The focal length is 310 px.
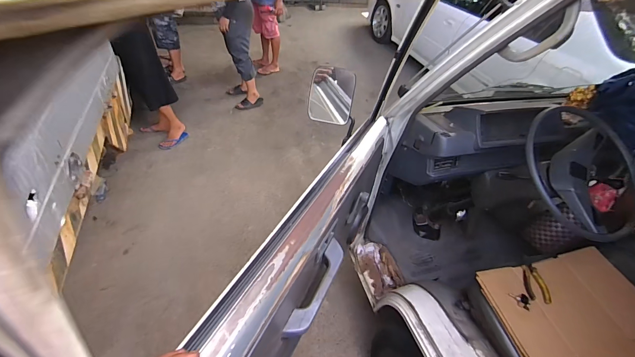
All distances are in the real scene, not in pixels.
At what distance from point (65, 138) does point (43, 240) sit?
0.312 meters

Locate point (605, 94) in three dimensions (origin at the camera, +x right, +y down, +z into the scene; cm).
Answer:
(115.2, -33.4, 125.7)

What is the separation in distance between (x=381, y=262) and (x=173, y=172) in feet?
5.503

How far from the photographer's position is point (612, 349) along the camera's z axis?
32.62 inches

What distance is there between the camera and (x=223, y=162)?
243.7cm

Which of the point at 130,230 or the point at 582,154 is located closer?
the point at 582,154

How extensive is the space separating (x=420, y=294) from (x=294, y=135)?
1.896 metres

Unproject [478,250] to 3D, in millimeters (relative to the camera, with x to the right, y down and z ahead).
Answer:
(801, 359, 1559)

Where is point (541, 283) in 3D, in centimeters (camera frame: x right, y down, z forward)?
(67.1, 31.5, 94.1)

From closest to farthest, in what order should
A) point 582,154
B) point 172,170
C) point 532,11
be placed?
point 532,11
point 582,154
point 172,170

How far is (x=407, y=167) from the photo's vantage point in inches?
45.65

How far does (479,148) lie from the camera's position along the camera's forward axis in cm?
100.7

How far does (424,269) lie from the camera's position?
1.469 meters

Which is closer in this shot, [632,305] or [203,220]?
[632,305]

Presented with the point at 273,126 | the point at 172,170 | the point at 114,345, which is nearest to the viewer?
the point at 114,345

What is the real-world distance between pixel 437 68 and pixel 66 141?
42.12 inches

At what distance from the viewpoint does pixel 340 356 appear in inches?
60.93

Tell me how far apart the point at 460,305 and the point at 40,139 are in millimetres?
1253

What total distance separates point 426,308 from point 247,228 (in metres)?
1.234

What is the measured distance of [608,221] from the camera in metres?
1.450

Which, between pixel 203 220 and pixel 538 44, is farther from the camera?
pixel 203 220

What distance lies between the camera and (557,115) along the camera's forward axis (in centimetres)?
109.2

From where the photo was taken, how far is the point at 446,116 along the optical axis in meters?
1.118
